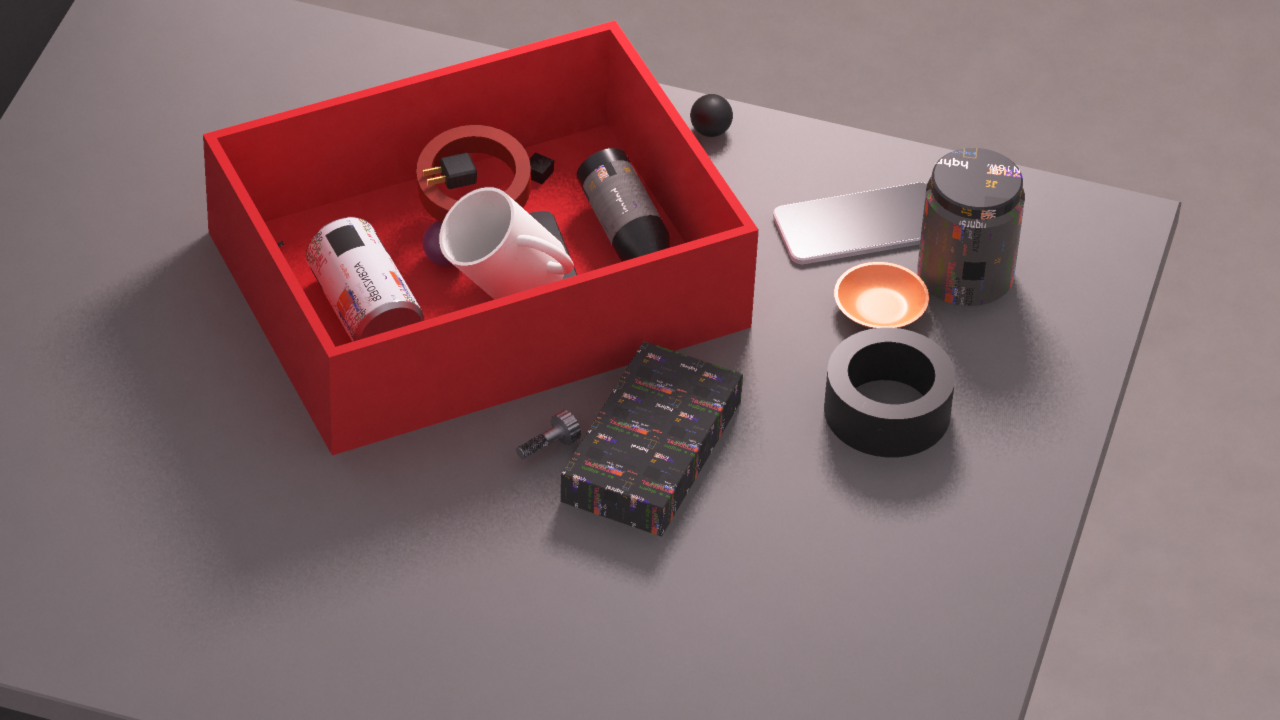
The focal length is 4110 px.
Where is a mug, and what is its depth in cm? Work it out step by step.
Pixel: (501, 244)
Endpoints: (454, 206), (542, 284)
Apparent size = sqrt((542 - 454)^2 + (284 - 206)^2) = 118 px
True size: about 10.4 cm
Depth = focal length * true size / apparent size = 4110 * 10.4 / 118 = 362.2 cm
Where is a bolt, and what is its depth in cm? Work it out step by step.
Pixel: (558, 431)
Endpoints: (518, 454), (576, 421)
Apparent size = sqrt((576 - 518)^2 + (454 - 421)^2) = 67 px
True size: about 5.8 cm
Depth = focal length * true size / apparent size = 4110 * 5.8 / 67 = 355.8 cm
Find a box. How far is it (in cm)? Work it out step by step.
Pixel: (651, 438)
Endpoints: (602, 409), (701, 467)
Apparent size = sqrt((701 - 602)^2 + (467 - 409)^2) = 115 px
True size: about 10.0 cm
Depth = focal length * true size / apparent size = 4110 * 10.0 / 115 = 357.4 cm
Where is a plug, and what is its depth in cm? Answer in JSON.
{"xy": [454, 171], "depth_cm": 365.4}
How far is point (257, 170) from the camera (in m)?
3.67
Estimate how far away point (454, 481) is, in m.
3.51
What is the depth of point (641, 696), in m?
3.35
